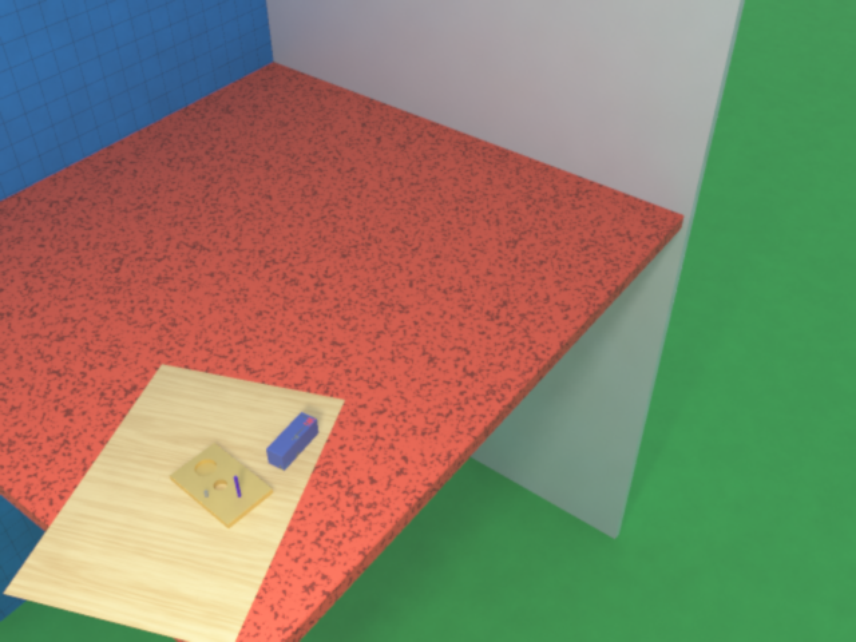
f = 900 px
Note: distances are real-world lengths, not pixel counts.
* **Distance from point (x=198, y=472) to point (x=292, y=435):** 5 inches
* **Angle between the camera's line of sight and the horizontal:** 42 degrees
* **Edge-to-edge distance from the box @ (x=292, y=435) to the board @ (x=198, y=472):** 1 inch
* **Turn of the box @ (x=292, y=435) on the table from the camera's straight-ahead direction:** 31 degrees
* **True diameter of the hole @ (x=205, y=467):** 1 inch
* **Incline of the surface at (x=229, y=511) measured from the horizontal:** 1 degree
